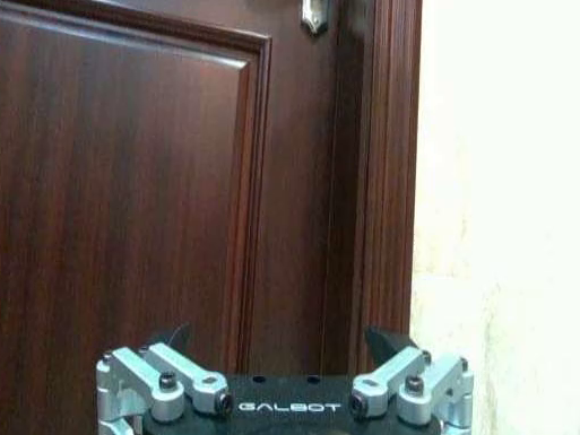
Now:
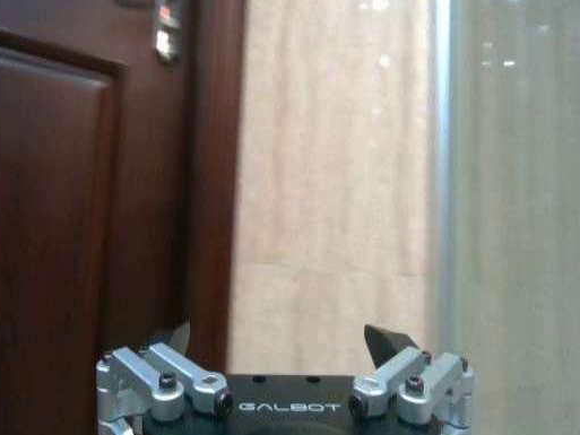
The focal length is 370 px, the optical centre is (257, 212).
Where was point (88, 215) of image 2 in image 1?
[229, 213]
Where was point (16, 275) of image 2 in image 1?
[156, 279]
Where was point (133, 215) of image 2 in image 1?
[277, 213]
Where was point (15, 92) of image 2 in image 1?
[154, 78]
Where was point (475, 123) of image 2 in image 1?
out of view
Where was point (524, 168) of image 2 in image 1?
out of view
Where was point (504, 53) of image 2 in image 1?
out of view
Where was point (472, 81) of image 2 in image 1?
out of view
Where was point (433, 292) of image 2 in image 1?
out of view
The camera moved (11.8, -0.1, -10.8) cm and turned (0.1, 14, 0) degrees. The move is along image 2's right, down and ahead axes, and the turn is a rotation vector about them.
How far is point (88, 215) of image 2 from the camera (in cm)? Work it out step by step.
Same point in image 1: (229, 213)
Lens distortion: small
Without the rotation = (229, 213) rotated by (-0.1, -14, 0) degrees = (134, 214)
Shift in x = 134 − 88 = 46 px
Pixels from centre = 134 − 257 = -123 px
Depth = (focal length × move right − pixels from centre × move ahead) / shift = (370 × 11.8 − (-123) × (-10.8)) / 46 = (4366 − 1328.4) / 46 = 3037.6 / 46 = 66.0 cm
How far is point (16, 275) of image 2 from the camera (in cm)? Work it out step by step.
Same point in image 1: (156, 279)
Lens distortion: small, but non-square pixels can throw off triangulation
Depth by eye ≈ 61.0 cm
